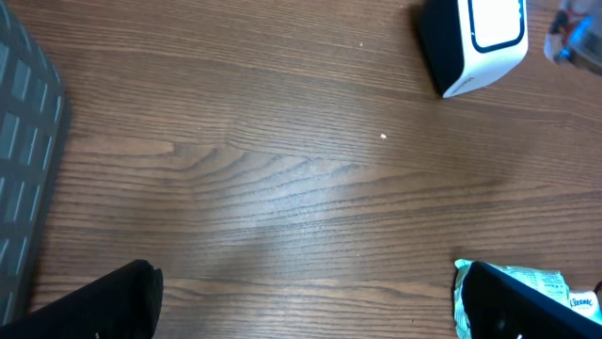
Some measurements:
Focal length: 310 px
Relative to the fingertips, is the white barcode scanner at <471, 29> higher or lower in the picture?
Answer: Higher.
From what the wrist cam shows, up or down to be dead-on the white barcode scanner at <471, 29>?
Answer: Up.
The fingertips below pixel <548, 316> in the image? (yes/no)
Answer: No.
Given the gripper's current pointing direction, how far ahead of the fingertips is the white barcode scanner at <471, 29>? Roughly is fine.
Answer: Approximately 10 inches.
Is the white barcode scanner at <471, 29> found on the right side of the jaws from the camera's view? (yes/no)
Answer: Yes.
